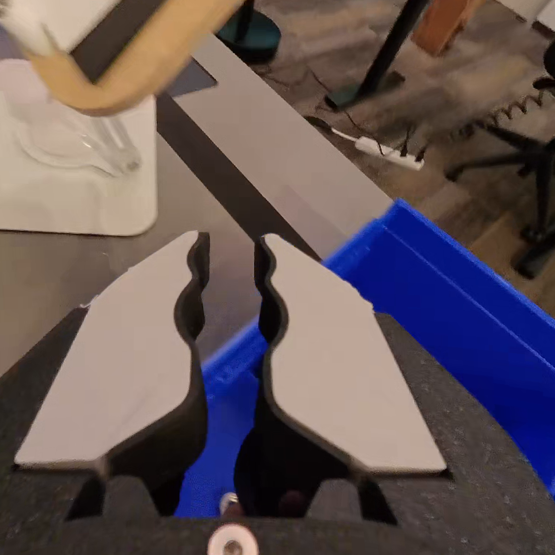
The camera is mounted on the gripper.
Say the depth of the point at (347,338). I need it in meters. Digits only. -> 0.088
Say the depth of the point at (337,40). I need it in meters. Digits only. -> 2.216
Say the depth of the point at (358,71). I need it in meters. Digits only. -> 2.104
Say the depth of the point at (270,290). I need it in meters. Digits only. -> 0.101
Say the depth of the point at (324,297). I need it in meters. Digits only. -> 0.100
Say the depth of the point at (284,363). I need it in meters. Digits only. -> 0.081
